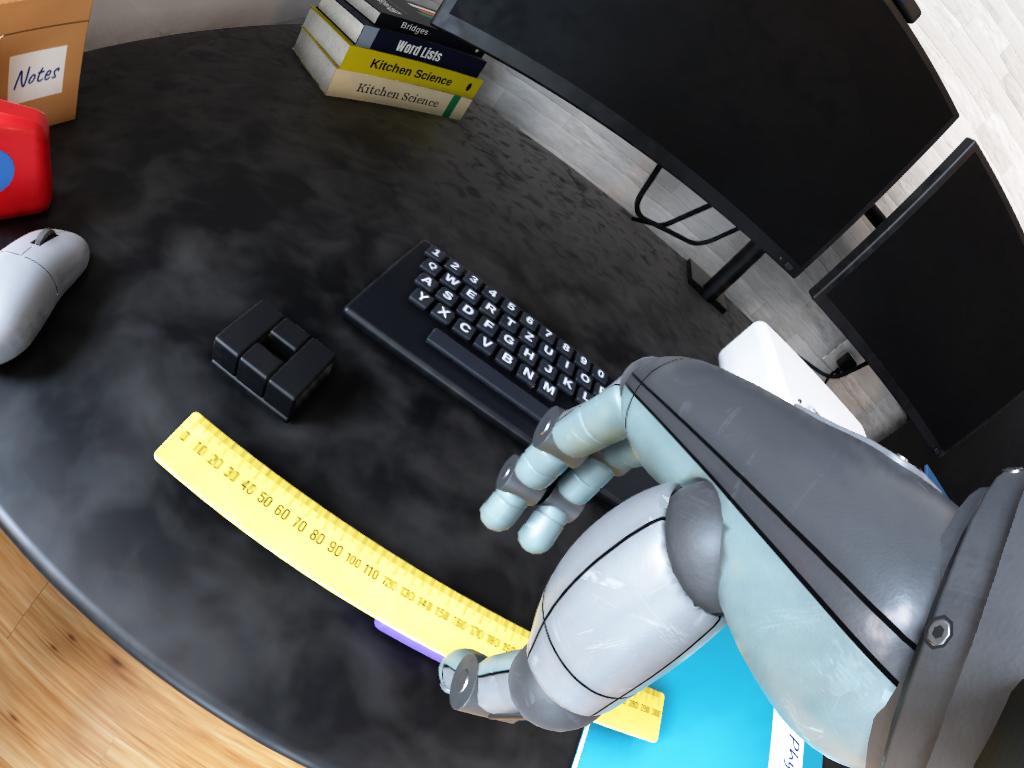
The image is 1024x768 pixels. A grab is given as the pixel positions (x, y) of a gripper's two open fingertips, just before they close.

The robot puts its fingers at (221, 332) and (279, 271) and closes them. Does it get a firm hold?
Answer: No

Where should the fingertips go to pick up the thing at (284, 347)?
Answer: [[208, 339], [311, 426]]

